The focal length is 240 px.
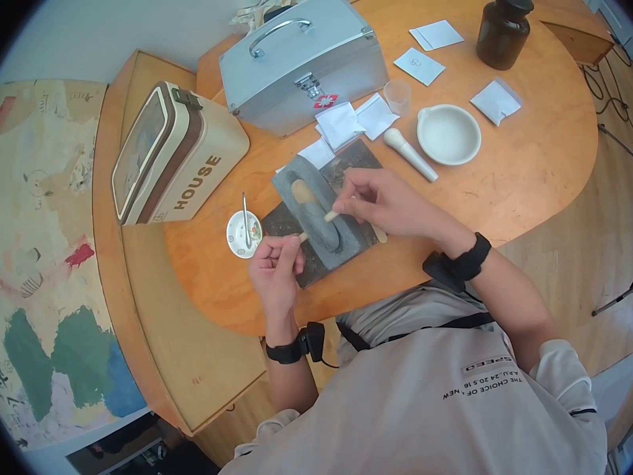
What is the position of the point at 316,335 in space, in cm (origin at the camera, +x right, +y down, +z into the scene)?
(-0.1, 15.9, 37.3)

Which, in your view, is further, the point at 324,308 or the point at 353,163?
the point at 324,308

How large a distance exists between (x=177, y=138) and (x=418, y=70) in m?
0.427

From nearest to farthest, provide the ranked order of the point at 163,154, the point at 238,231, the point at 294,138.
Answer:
the point at 163,154 < the point at 294,138 < the point at 238,231

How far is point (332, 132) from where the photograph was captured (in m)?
0.393

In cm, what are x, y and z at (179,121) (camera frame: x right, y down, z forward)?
(-21.6, -18.1, 30.6)

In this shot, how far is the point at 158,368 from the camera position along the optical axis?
0.567 meters

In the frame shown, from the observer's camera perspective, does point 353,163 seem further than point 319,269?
No

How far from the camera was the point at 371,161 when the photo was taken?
13.84 inches

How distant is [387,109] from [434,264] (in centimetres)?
26.3

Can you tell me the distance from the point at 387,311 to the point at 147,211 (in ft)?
1.733

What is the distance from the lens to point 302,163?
343mm

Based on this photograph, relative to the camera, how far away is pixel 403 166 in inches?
14.41

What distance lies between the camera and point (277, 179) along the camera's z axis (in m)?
0.362

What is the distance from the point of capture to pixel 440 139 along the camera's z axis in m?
0.304

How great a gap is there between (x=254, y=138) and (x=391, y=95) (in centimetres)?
29.2

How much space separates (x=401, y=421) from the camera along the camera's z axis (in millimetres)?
177

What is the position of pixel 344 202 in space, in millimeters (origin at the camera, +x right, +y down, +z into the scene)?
(34, -42, 292)

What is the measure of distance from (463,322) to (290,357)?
305 mm

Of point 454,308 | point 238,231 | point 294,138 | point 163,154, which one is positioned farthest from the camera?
point 238,231

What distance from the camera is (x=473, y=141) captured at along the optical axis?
0.282 m

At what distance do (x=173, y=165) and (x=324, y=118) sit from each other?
0.281m

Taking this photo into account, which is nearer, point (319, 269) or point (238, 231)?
point (319, 269)
